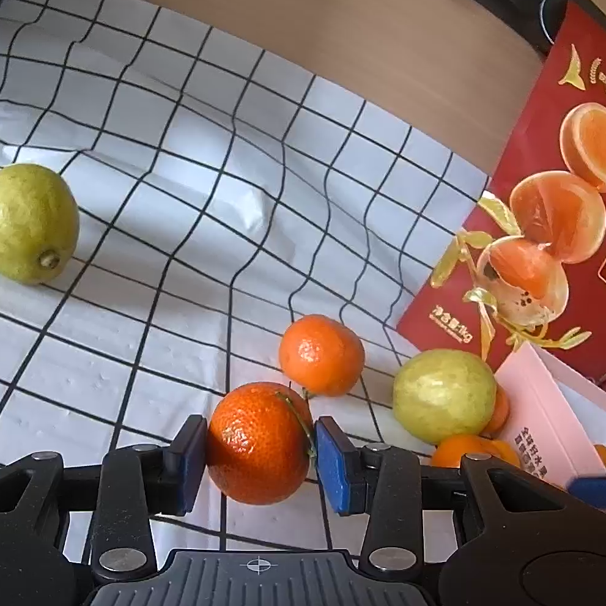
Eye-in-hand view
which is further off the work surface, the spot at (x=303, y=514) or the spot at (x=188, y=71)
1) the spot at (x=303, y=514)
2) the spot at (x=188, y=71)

2

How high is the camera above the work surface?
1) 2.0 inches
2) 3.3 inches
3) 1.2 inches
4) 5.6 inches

4

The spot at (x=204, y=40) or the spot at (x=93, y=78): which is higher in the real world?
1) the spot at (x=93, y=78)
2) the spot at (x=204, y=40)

2

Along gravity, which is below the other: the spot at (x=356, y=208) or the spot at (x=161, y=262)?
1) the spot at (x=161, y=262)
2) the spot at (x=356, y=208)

1

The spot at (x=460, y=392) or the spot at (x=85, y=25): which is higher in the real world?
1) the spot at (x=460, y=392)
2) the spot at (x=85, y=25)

2

